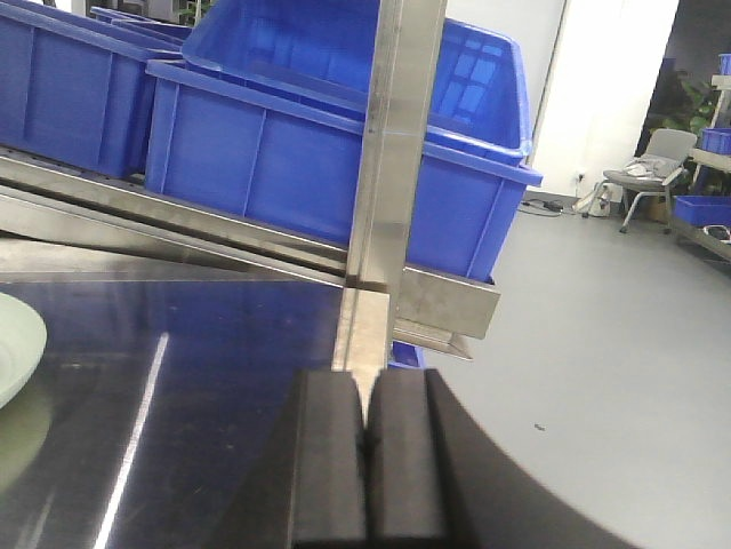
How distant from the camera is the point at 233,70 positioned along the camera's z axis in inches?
25.49

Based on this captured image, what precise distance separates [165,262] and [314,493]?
0.58 m

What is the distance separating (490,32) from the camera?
90.1 centimetres

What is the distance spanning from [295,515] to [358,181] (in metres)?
0.55

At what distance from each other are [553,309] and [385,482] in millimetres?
2696

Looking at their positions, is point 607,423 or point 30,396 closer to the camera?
point 30,396

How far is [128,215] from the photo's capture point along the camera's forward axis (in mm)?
658

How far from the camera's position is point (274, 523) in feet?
0.24

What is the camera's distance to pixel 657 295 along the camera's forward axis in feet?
9.60

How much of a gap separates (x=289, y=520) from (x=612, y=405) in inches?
81.30

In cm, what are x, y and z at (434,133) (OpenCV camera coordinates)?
(8.0, -14.3, 66.2)

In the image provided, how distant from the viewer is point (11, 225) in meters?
0.62

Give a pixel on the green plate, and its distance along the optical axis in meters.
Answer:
(17, 344), 0.388 meters

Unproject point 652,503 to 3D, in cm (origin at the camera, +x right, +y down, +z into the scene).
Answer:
(74.0, 64.3, 147.1)

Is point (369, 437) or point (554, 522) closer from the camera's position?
point (554, 522)

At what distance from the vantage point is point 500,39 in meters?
0.89

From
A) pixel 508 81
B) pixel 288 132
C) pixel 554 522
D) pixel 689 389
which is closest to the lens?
pixel 554 522

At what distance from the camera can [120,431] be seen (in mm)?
357
